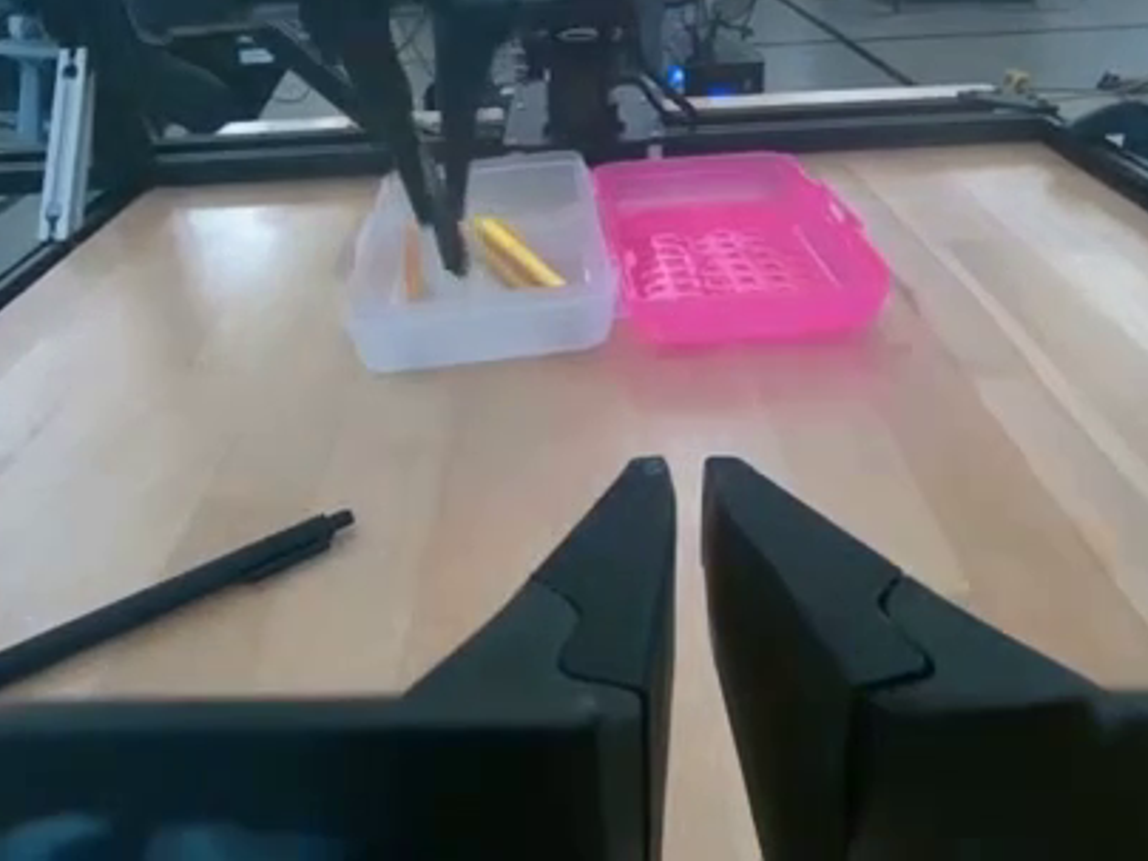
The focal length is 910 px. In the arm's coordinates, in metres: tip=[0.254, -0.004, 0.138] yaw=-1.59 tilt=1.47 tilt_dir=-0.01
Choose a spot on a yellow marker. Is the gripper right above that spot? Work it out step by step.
Yellow marker: pixel (498, 237)
Spot straight below the gripper: below the picture
Offset right in the picture ≈ -0.084 m
Offset up in the picture ≈ 0.407 m
Picture right, in the arm's axes = (cos(yaw), sin(yaw)) = (cos(-1.59), sin(-1.59)) = (-0.019, -1.000)
Picture up, in the arm's axes = (-sin(yaw), cos(yaw)) = (1.000, -0.019)
Move = offset right · picture right + offset up · picture up = -0.084 · (-0.019, -1.000) + 0.407 · (1.000, -0.019) = (0.409, 0.076) m
New position = tip + move = (0.254, -0.004) + (0.409, 0.076) = (0.663, 0.072) m
Distance to move = √(0.409² + 0.076²) = 0.416 m
Lined up (within 0.02 m)? 0.416 ≥ 0.02, so no
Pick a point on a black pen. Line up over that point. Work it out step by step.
Black pen: pixel (285, 549)
Spot straight below the gripper: below the picture
Offset right in the picture ≈ -0.129 m
Offset up in the picture ≈ 0.159 m
Picture right, in the arm's axes = (cos(yaw), sin(yaw)) = (cos(-1.59), sin(-1.59)) = (-0.019, -1.000)
Picture up, in the arm's axes = (-sin(yaw), cos(yaw)) = (1.000, -0.019)
Move = offset right · picture right + offset up · picture up = -0.129 · (-0.019, -1.000) + 0.159 · (1.000, -0.019) = (0.161, 0.126) m
New position = tip + move = (0.254, -0.004) + (0.161, 0.126) = (0.415, 0.122) m
Distance to move = √(0.161² + 0.126²) = 0.204 m
Lined up to begin with (within 0.02 m)? 0.204 ≥ 0.02, so no
